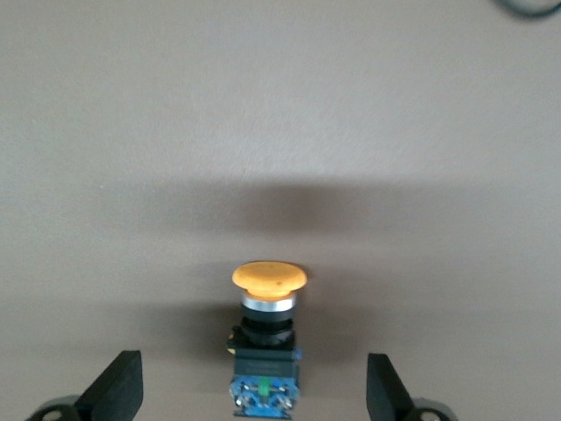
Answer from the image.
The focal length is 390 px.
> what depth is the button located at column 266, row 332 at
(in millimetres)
197 mm
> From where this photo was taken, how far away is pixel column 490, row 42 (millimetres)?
209 mm
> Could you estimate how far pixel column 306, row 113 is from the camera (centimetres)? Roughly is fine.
22 cm
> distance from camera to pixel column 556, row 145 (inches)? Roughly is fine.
8 in
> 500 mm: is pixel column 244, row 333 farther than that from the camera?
no
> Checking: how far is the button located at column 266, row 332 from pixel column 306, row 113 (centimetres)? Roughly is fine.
12 cm
